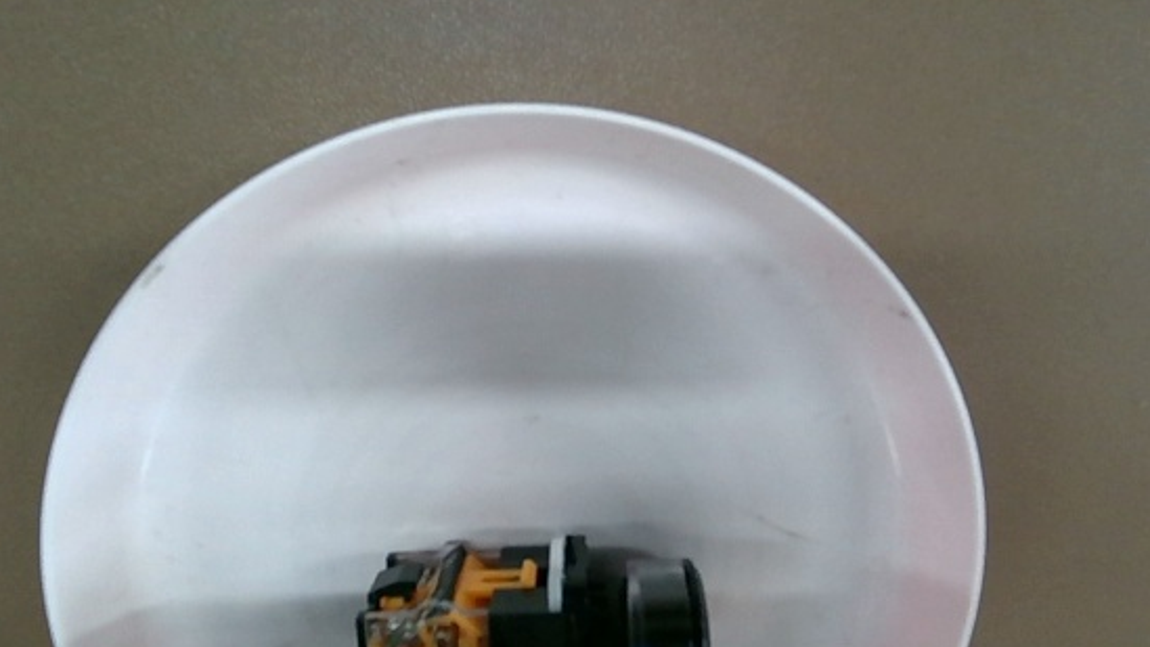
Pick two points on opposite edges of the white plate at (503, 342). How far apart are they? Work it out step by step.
True size ≈ 17.9 cm
Edges: (42, 495), (983, 495)
Apparent size = 983 - 42 = 941 px
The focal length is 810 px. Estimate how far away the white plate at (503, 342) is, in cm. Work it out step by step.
Depth = focal length × true size / apparent size = 810 × 17.9 / 941 = 15.4 cm
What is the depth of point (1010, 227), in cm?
17.1
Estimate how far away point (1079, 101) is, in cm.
16.6
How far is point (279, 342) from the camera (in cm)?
16.1
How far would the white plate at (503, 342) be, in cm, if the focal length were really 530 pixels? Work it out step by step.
Depth = focal length × true size / apparent size = 530 × 17.9 / 941 = 10.1 cm
